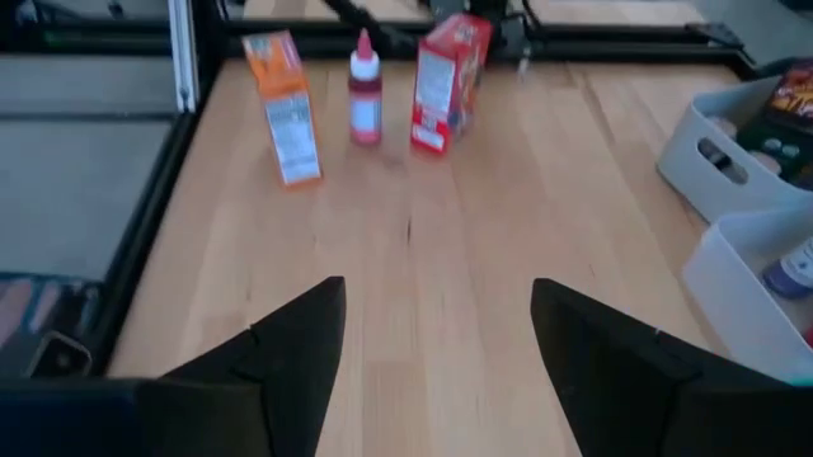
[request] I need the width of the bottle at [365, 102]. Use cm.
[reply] Roughly 3.3 centimeters.
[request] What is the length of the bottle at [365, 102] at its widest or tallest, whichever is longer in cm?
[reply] It measures roughly 11.9 centimeters.
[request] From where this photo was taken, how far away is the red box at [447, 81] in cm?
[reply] 37.7 centimeters from the camera.
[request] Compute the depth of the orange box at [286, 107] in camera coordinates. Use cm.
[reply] I'd say 34.3 centimeters.
